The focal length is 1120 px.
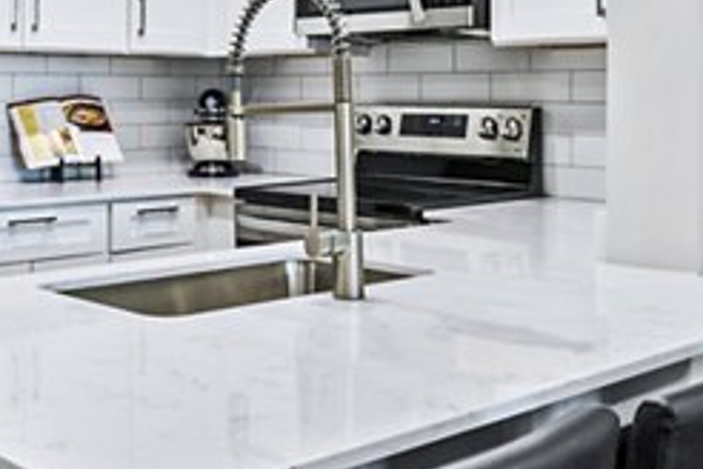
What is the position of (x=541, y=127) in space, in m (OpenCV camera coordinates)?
(0.60, -0.35, 3.69)

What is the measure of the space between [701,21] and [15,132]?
2.57 metres

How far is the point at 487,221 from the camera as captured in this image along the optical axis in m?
2.96

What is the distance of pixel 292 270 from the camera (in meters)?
2.12

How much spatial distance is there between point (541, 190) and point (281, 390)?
2.56 meters

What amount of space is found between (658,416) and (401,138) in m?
2.72

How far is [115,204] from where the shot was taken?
11.6 ft

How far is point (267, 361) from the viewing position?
1.37 m

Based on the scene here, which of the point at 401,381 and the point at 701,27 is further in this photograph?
the point at 701,27

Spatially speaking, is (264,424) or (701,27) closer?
(264,424)

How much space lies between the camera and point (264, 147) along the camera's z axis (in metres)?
4.55

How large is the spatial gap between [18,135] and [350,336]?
265cm

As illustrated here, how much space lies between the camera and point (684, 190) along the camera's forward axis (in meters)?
2.08

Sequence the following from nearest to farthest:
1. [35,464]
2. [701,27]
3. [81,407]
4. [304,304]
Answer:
[35,464] < [81,407] < [304,304] < [701,27]

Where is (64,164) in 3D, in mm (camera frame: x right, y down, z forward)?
(-1014, -242, 3863)

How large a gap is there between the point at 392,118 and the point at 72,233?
1239 millimetres

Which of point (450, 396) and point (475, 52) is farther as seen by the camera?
point (475, 52)

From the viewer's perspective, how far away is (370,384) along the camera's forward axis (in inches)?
50.7

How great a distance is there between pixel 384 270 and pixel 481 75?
1857 millimetres

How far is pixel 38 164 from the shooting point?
3.77 m

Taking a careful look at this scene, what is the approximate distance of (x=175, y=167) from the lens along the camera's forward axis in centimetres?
441

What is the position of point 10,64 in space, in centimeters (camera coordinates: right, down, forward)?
(-122, -60, 386)

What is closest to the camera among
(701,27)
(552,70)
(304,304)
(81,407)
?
(81,407)
